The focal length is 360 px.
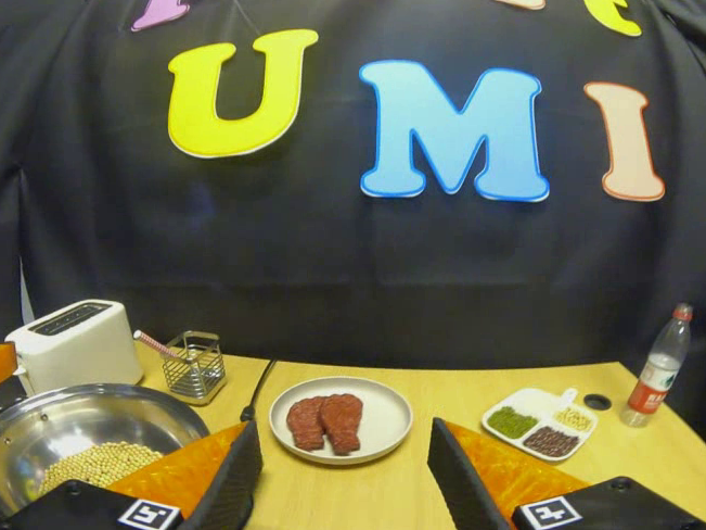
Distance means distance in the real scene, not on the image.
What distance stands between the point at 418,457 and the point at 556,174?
60.2 centimetres

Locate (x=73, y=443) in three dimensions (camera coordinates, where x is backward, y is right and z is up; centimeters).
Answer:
(-25.2, -32.8, -23.2)

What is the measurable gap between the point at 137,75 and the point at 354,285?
729mm

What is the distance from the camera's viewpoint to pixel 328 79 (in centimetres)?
57.6

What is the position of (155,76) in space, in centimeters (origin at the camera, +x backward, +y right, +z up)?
(-56.4, -42.5, 47.7)

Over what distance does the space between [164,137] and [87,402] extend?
1.875 feet

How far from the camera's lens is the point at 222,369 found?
1.769 feet

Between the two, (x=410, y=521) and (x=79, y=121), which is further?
(x=79, y=121)

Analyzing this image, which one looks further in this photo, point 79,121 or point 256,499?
point 79,121

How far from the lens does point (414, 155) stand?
594 millimetres

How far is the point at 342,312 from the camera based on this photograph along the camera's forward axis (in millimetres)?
663

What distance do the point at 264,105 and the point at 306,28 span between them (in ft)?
0.735

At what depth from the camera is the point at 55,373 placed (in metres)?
0.301

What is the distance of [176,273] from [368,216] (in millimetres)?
421

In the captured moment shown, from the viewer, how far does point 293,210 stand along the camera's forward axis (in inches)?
24.83

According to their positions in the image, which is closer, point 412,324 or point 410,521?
point 410,521

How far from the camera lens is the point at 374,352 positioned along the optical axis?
2.207 ft

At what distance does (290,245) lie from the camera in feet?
2.118

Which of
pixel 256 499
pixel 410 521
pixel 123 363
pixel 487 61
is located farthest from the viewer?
pixel 487 61

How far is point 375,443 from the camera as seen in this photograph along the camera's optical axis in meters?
0.415

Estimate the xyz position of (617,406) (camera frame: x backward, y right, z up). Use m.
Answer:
(-0.430, 0.471, -0.272)

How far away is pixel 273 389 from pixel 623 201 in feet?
2.631

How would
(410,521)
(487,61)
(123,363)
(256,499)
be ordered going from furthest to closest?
1. (487,61)
2. (123,363)
3. (256,499)
4. (410,521)
